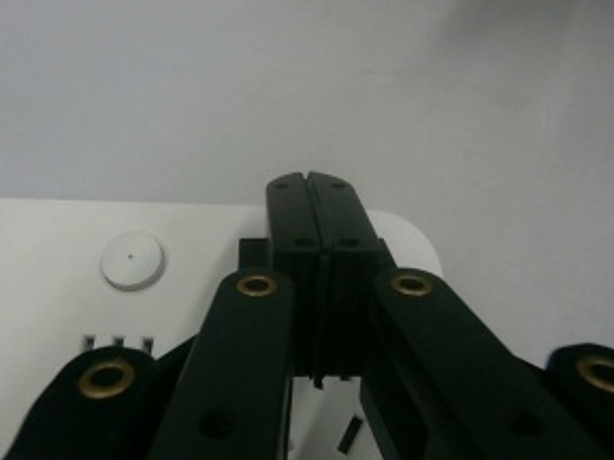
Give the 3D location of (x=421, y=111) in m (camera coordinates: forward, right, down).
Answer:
(0.181, 0.043, -0.045)

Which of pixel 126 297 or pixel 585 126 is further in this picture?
pixel 585 126

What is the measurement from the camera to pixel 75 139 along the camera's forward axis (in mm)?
161

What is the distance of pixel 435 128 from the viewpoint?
0.18m

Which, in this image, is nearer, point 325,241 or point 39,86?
point 325,241

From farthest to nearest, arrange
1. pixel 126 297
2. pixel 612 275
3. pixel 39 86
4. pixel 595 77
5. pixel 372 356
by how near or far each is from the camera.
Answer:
pixel 595 77 → pixel 39 86 → pixel 612 275 → pixel 126 297 → pixel 372 356

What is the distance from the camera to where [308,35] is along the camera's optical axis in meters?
0.20

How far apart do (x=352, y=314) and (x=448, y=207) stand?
0.09 meters

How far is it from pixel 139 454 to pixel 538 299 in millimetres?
129

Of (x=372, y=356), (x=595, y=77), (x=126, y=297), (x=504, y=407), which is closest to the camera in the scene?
(x=504, y=407)

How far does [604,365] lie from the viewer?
0.208 ft

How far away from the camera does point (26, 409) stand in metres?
0.09

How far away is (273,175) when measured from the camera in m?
0.16

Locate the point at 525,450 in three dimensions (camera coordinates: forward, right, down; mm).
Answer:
(47, 22, 22)

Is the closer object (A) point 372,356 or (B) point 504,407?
(B) point 504,407

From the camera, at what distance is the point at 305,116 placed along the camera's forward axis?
0.575 feet

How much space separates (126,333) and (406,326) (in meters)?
0.06

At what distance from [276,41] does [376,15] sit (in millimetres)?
48

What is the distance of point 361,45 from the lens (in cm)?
19.8

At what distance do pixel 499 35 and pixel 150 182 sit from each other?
16.2 centimetres

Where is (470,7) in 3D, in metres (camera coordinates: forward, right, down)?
(0.217, 0.074, -0.101)

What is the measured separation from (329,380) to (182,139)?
10.9 centimetres

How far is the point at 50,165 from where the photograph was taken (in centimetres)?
15.4
